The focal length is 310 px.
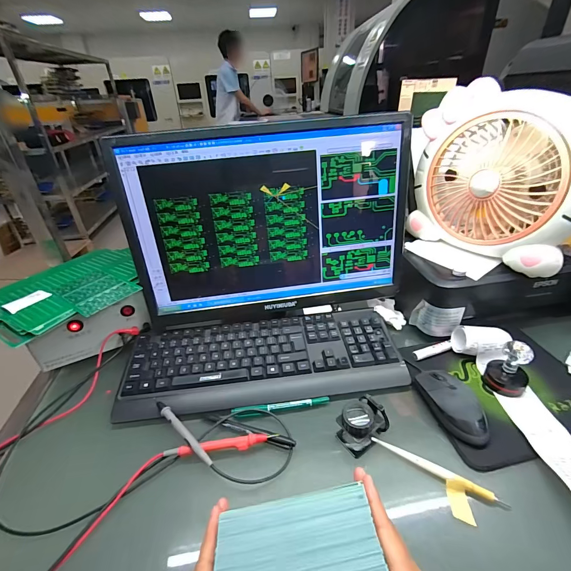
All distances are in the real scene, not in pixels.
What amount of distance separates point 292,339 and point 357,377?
121 mm

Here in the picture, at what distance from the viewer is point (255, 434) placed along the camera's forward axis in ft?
1.300

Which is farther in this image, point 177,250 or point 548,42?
point 548,42

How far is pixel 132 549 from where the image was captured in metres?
0.318

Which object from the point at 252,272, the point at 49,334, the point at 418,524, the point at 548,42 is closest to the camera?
the point at 418,524

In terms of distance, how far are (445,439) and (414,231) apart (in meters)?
0.370

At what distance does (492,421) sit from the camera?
41.7cm

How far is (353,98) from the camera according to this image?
2.386 meters

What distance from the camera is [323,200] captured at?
48.3 cm

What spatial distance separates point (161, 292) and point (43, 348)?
214 mm

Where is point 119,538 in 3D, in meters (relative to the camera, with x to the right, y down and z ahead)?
(-0.174, 0.266, 0.323)

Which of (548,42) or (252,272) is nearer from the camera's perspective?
(252,272)

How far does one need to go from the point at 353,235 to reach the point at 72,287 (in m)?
0.469

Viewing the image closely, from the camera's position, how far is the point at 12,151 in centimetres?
49.9

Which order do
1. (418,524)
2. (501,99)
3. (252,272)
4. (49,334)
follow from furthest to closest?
(252,272) > (49,334) > (501,99) > (418,524)

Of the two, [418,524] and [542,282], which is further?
[542,282]

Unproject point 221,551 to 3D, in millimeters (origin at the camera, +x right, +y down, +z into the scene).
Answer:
(-51, 209, 242)

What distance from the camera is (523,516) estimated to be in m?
0.322

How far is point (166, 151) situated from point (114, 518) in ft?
1.476

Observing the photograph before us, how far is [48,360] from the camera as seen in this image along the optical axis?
518mm

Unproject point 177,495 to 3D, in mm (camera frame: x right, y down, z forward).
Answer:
(-125, 243, 357)

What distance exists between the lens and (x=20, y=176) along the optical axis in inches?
20.23

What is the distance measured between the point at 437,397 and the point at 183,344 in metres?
0.395
